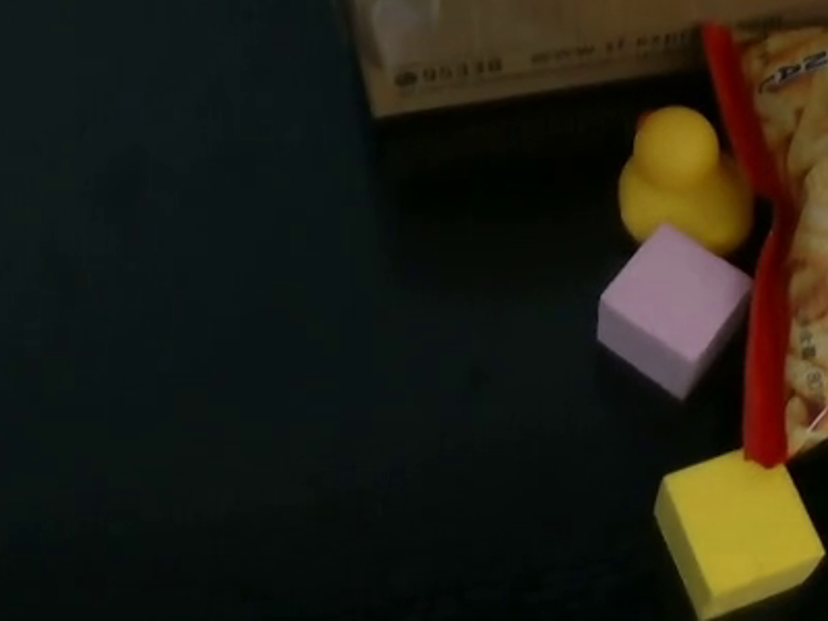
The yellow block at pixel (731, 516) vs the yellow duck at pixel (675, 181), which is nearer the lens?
The yellow block
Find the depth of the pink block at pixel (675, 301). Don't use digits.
Sixteen inches
